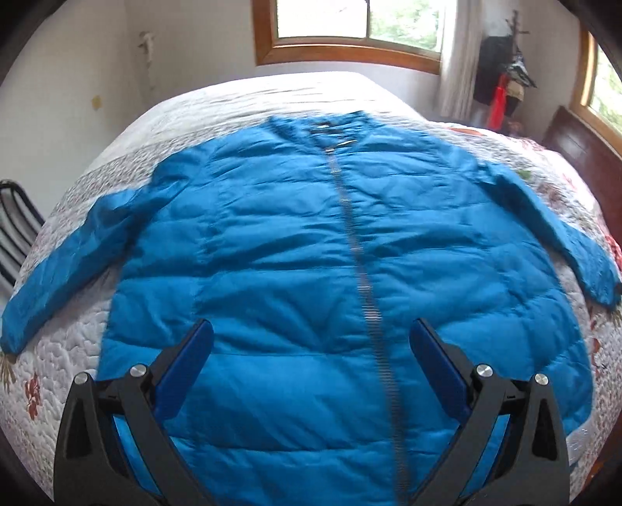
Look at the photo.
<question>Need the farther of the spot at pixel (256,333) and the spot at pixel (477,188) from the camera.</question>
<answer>The spot at pixel (477,188).</answer>
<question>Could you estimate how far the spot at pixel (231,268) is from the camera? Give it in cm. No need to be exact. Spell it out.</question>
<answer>Twenty centimetres.</answer>
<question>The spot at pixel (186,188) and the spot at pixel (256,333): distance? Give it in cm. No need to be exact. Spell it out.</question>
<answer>Twenty-one centimetres.</answer>
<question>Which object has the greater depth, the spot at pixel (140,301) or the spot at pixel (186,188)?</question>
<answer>The spot at pixel (186,188).</answer>
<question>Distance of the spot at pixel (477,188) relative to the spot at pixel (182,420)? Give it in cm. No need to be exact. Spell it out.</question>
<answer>Forty centimetres.</answer>
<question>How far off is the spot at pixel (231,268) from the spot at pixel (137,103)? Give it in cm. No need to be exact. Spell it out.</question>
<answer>One hundred ninety-three centimetres.</answer>
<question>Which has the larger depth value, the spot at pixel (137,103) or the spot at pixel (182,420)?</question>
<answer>The spot at pixel (137,103).</answer>
